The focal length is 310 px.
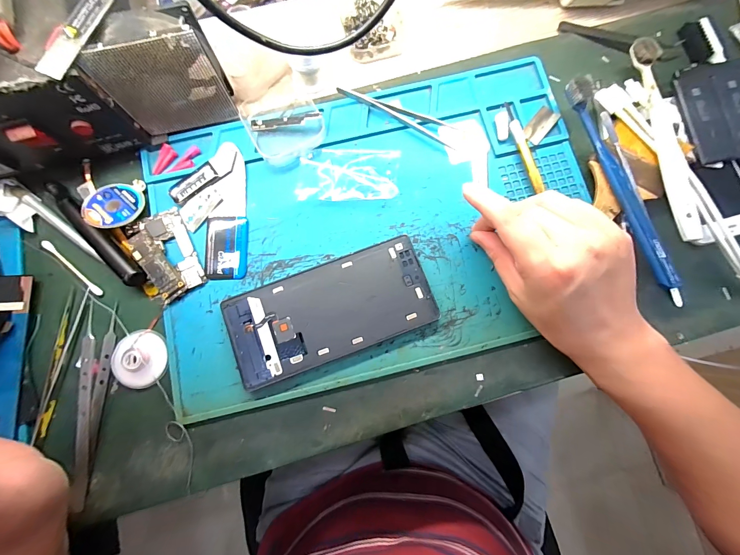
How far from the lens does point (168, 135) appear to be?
0.911 ft

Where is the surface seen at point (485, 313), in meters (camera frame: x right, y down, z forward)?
(0.096, 0.030, 0.258)

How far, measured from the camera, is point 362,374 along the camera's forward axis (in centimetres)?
25.1

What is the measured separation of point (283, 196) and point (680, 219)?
31.7 centimetres

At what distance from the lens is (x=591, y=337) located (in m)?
0.204

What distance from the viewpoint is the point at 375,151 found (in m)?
0.274

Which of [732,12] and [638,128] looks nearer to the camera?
[638,128]

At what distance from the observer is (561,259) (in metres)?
0.188

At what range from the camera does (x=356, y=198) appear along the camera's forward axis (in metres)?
0.273

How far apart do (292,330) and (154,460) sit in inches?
5.66

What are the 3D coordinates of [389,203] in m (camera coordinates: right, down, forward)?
(0.018, -0.066, 0.275)

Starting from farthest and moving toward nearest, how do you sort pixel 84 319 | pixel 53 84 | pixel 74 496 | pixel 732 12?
1. pixel 732 12
2. pixel 84 319
3. pixel 74 496
4. pixel 53 84

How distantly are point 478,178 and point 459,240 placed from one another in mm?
60

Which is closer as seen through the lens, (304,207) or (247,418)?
(247,418)

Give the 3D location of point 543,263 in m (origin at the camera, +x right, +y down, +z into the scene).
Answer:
(0.107, -0.009, 0.191)

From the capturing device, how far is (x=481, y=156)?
0.280 m

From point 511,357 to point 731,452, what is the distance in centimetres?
13.3

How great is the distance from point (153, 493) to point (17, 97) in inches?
11.36

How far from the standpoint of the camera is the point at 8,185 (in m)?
0.262

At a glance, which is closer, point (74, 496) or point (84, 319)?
point (74, 496)

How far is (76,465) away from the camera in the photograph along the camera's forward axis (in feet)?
0.756

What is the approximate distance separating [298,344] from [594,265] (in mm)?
210

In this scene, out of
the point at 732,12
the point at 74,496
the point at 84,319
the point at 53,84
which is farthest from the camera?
the point at 732,12
